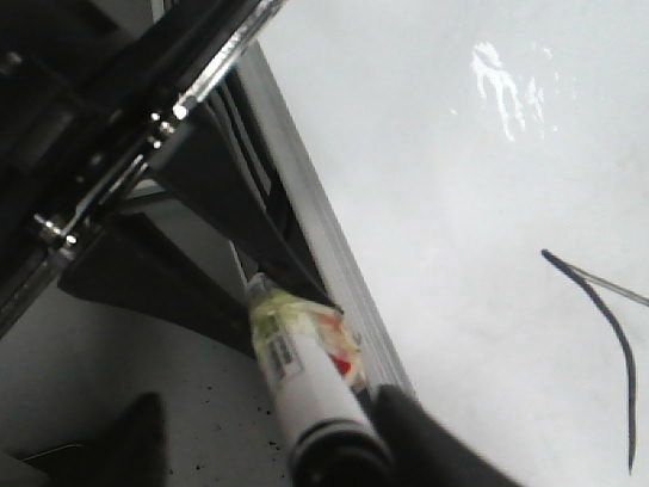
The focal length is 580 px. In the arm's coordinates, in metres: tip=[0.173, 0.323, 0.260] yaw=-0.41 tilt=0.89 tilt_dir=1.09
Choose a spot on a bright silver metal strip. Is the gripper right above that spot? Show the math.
Bright silver metal strip: pixel (205, 75)
Spot straight below the gripper: (275, 432)
Gap right in the picture: about -0.017 m
Gap up in the picture: about 0.089 m
Picture right, in the arm's axes = (cos(yaw), sin(yaw)) = (cos(-0.41), sin(-0.41)) = (0.917, -0.399)
Picture up, in the arm's axes = (-sin(yaw), cos(yaw)) = (0.399, 0.917)
Move = gap right * picture right + gap up * picture up = -0.017 * (0.917, -0.399) + 0.089 * (0.399, 0.917) = (0.020, 0.088) m
Target = tip + move = (0.173, 0.323) + (0.020, 0.088) = (0.193, 0.411) m
Distance to move = sqrt(0.020^2 + 0.088^2) = 0.090 m
Lined up (within 0.02 m)? 0.090 >= 0.02, so no
